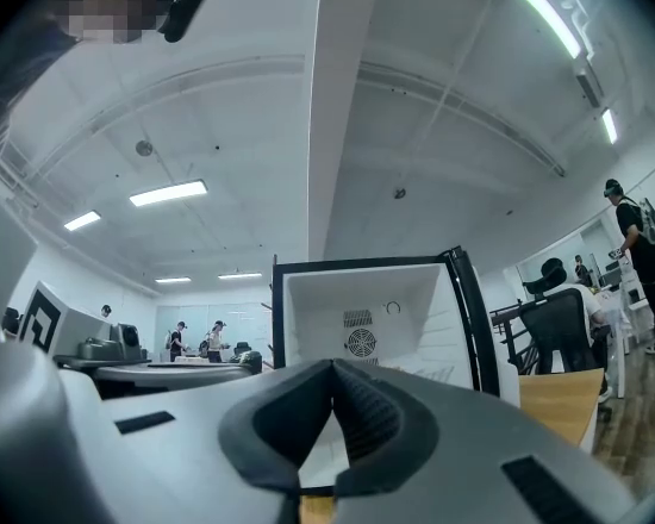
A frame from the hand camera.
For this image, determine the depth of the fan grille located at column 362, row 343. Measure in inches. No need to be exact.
19 inches
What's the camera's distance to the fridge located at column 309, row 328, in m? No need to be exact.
0.50 metres
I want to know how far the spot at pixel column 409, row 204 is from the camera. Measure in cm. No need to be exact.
310 centimetres
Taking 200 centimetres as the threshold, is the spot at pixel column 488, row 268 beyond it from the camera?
yes
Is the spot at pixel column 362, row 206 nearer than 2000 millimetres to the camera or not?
no
